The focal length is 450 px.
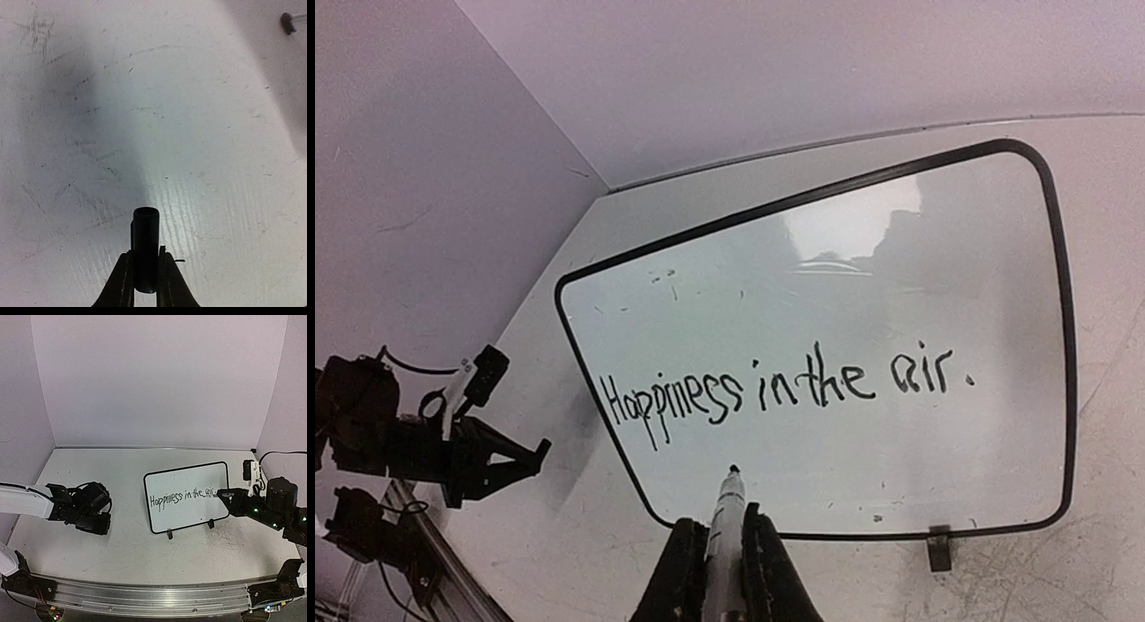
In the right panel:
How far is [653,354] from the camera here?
274 mm

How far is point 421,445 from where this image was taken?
32.7cm

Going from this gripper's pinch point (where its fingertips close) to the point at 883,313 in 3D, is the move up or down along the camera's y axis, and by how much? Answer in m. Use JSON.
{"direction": "up", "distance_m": 0.051}

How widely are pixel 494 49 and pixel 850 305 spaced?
0.929 metres

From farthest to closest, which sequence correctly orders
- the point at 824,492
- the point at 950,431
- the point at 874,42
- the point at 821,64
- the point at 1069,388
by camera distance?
the point at 821,64 → the point at 874,42 → the point at 824,492 → the point at 950,431 → the point at 1069,388

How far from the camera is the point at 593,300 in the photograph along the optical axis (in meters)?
0.282

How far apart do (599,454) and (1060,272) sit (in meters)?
0.443

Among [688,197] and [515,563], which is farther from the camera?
[688,197]

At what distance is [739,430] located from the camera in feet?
0.863

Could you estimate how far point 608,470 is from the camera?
43.3cm

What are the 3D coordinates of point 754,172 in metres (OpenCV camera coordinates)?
(0.052, -0.221, 0.665)

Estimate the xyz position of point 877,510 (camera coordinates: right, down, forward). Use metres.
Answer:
(0.093, 0.116, 0.236)

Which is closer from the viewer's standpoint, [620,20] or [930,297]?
[930,297]

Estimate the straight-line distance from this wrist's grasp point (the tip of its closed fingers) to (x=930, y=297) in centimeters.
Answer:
14.6

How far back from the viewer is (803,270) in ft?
0.704

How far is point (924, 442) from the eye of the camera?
0.211 metres

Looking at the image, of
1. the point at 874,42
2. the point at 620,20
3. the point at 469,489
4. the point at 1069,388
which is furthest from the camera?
the point at 620,20

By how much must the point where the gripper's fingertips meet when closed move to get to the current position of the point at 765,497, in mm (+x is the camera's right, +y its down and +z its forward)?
(27, 66, 177)

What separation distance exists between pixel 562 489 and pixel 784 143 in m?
0.608

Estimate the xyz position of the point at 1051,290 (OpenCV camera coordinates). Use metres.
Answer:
(0.145, -0.011, 0.160)

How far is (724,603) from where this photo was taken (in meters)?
0.066

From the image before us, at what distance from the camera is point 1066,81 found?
385 mm

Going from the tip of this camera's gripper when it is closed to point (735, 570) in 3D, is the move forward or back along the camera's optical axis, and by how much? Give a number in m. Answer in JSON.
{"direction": "back", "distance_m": 0.020}

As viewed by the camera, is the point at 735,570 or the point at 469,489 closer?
the point at 735,570

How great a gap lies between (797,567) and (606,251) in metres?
0.603

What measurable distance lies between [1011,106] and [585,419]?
0.672m

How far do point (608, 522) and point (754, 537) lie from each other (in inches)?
14.41
